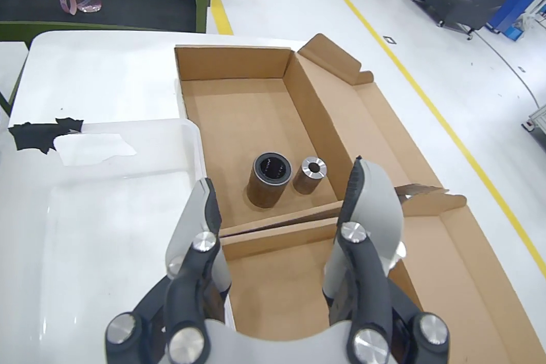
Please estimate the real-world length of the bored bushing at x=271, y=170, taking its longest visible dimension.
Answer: Approx. 3.1 inches
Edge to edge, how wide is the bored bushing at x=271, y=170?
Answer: Approx. 1.8 inches
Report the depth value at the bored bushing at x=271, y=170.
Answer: Approx. 13.3 inches
